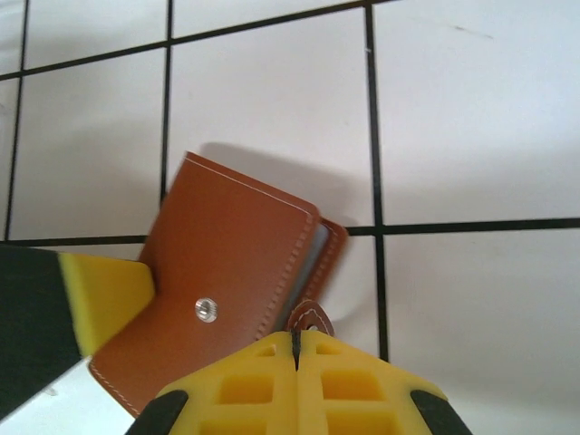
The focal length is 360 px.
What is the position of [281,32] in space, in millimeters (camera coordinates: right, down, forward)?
(-4, -87, 164)

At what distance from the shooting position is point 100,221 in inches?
7.04

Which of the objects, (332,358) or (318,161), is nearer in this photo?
(332,358)

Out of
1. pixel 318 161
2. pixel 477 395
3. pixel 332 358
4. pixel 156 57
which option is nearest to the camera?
pixel 332 358

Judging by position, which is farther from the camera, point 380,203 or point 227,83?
point 227,83

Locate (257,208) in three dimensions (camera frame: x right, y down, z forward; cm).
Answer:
(-1.2, -0.5, 13.2)

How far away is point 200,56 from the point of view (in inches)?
6.86

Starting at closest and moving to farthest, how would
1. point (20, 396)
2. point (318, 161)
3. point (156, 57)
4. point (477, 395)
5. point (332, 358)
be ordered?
point (332, 358)
point (20, 396)
point (477, 395)
point (318, 161)
point (156, 57)

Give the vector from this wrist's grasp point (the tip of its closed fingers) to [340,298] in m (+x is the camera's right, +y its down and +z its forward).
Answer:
(0.018, -0.004, 0.049)

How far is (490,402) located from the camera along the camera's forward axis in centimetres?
12.3

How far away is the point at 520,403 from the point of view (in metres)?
0.121

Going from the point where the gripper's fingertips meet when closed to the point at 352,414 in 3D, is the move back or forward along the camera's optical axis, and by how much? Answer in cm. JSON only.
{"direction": "back", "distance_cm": 3.6}

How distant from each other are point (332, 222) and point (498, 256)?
62 millimetres

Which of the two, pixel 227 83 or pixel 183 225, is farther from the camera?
pixel 227 83

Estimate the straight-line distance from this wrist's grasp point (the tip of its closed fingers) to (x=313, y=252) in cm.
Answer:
4.6

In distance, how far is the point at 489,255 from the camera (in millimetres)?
129

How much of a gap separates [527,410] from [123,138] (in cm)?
20.6

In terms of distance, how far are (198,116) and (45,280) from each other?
9.7 centimetres

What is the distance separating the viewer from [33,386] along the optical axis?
0.103m

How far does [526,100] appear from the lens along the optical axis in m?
0.132

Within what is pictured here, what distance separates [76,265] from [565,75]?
0.602 ft

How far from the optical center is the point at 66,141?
19.2 cm

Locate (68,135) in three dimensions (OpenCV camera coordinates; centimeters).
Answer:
(-12.0, -4.6, 19.2)

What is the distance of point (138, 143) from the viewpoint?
0.585 ft

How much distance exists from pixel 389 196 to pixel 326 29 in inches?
3.16

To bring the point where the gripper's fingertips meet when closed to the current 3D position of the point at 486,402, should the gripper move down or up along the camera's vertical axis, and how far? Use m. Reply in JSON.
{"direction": "down", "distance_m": 0.029}

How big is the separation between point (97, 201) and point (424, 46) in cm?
16.9
